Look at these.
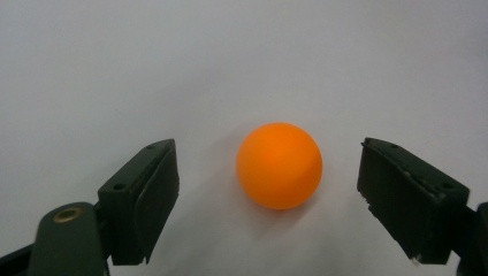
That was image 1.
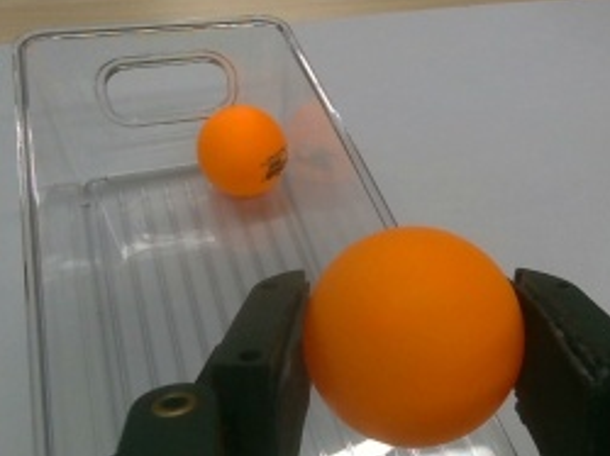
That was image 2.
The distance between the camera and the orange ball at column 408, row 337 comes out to 71 mm.
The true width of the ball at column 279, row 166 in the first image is 37 mm.
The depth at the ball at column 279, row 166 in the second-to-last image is 101 mm.
